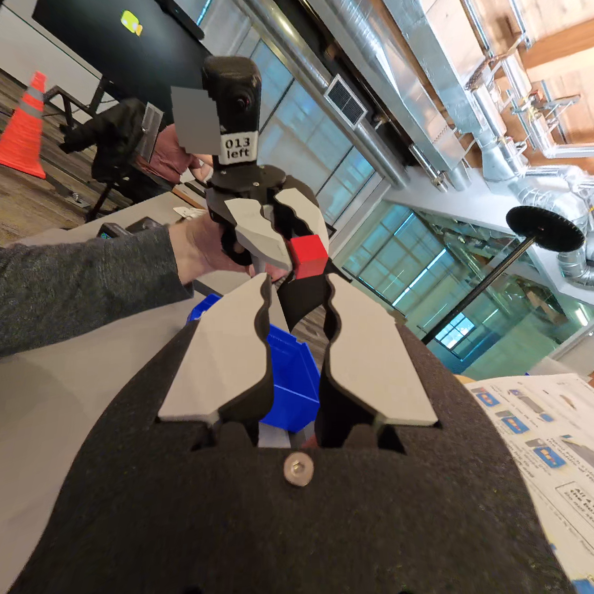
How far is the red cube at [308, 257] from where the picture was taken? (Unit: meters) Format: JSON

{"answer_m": 0.16}

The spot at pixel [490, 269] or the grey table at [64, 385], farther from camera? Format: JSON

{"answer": "spot at pixel [490, 269]"}

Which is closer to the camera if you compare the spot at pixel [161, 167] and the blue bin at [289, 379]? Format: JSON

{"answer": "blue bin at [289, 379]"}

